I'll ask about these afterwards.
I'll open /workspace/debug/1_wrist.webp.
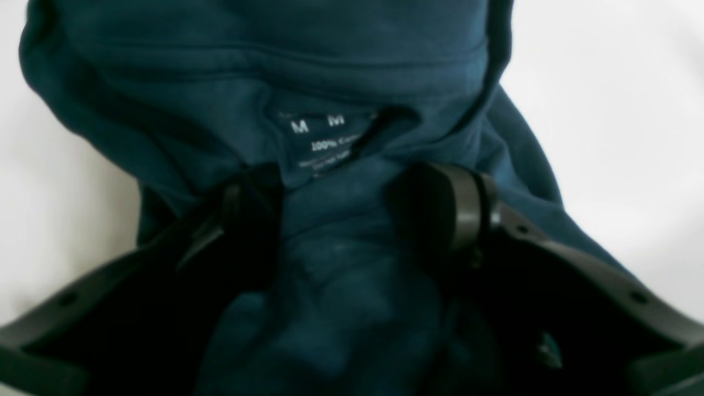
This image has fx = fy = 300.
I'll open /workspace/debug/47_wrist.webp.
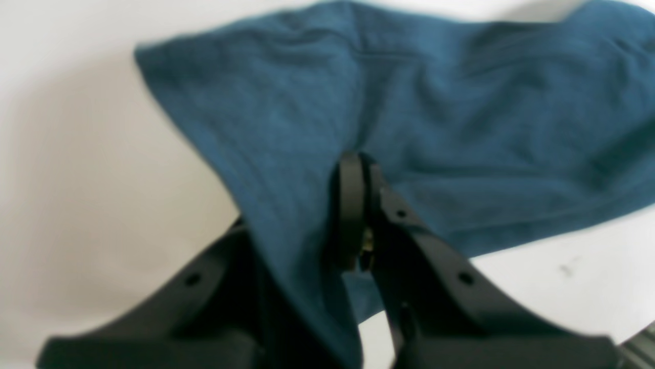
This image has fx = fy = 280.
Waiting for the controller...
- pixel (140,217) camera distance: 17.0 cm
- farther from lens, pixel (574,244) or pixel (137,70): pixel (574,244)
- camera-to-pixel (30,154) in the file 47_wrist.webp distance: 15.9 cm
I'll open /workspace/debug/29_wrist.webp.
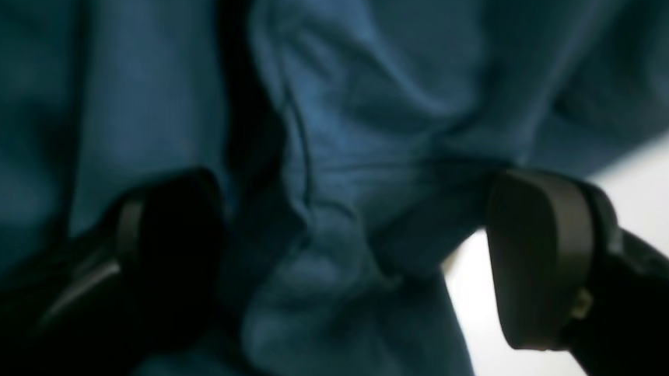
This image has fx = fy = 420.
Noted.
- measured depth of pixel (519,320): 8.0 cm
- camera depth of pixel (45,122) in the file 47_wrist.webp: 15.5 cm
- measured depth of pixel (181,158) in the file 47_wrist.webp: 16.3 cm
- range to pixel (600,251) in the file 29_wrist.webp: 6.9 cm
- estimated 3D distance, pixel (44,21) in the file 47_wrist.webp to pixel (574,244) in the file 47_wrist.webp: 35.9 cm
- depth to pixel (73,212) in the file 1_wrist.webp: 10.4 cm
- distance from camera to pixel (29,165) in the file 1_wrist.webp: 10.6 cm
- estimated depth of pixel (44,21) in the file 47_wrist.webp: 14.4 cm
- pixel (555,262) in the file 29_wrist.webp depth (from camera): 7.0 cm
